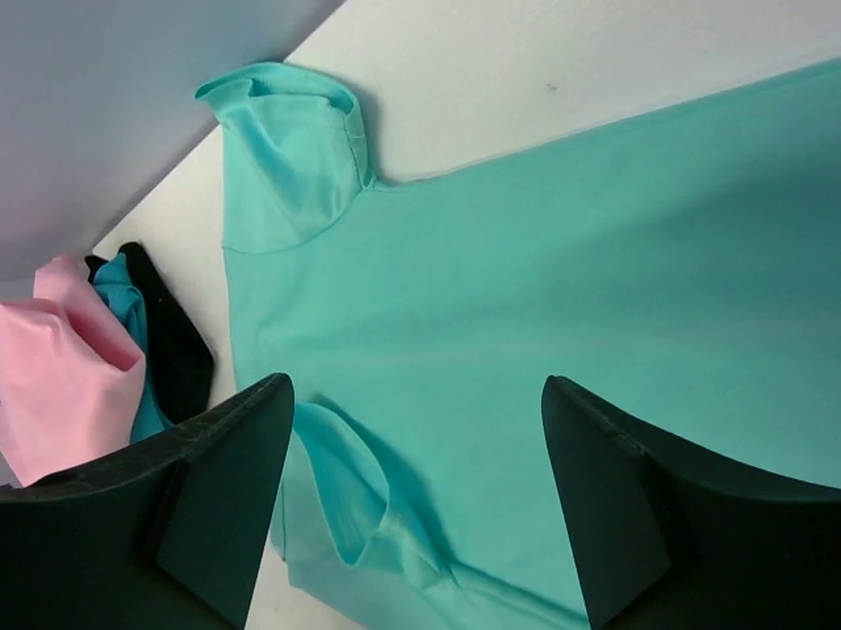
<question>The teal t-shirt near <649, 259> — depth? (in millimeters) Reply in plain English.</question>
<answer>From the viewpoint of this photo, the teal t-shirt near <649, 259> is 191 mm away.</answer>
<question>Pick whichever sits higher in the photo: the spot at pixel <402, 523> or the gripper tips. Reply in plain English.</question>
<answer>In the photo, the gripper tips appear higher than the spot at pixel <402, 523>.</answer>
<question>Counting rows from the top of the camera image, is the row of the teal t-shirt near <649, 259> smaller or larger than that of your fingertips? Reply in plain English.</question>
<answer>The row number is smaller for the teal t-shirt near <649, 259>.</answer>
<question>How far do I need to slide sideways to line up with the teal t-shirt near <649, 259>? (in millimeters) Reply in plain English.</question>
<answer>The off-center distance of the teal t-shirt near <649, 259> from the gripper centerline is 89 mm right.</answer>
